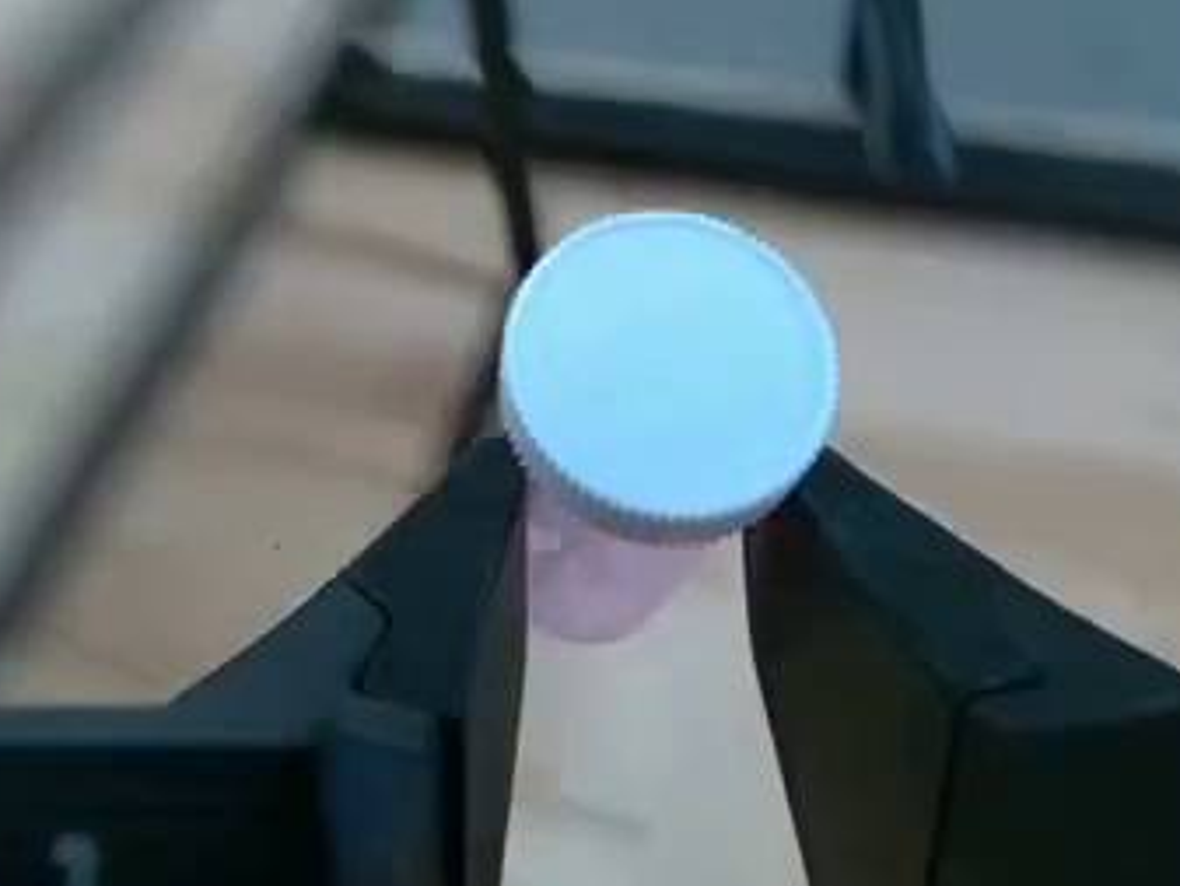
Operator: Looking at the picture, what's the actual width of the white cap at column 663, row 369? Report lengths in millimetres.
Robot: Approximately 25 millimetres.
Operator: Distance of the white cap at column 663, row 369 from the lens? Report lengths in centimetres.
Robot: Its depth is about 8.5 centimetres.
